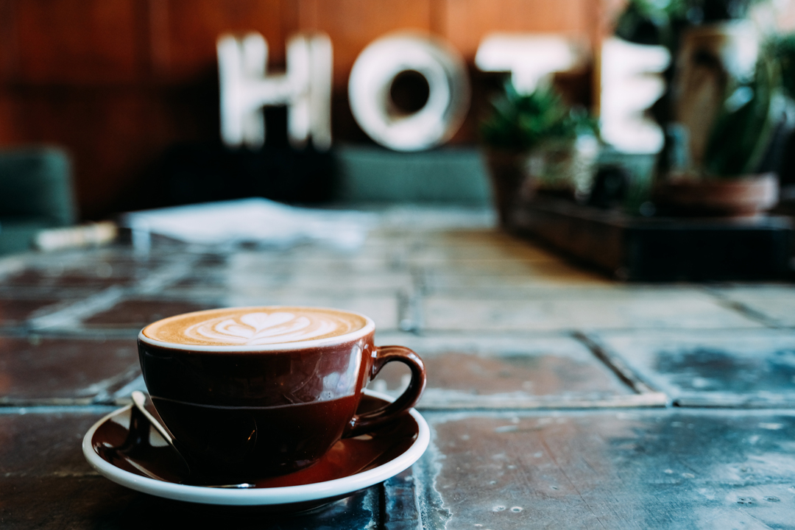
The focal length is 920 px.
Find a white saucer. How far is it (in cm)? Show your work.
Location: (261, 492)
Opposite edges: (92, 467), (421, 454)
Size in the image = √((421 - 92)² + (467 - 454)²) = 329 px
Real size ≈ 14.9 cm
Distance from the camera = focal length · real size / size in the image = 920 · 14.9 / 329 = 41.7 cm
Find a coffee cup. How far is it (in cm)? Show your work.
Location: (267, 386)
Opposite edges: (150, 390), (425, 378)
Size in the image = √((425 - 150)² + (390 - 378)²) = 275 px
Real size ≈ 13.5 cm
Distance from the camera = focal length · real size / size in the image = 920 · 13.5 / 275 = 45.2 cm
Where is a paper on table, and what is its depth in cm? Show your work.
Location: (251, 224)
Opposite edges: (122, 221), (370, 227)
Size in the image = √((370 - 122)² + (227 - 221)²) = 248 px
Real size ≈ 36.1 cm
Distance from the camera = focal length · real size / size in the image = 920 · 36.1 / 248 = 133.9 cm
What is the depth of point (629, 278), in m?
0.952
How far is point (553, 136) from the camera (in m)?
1.421
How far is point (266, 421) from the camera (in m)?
0.449
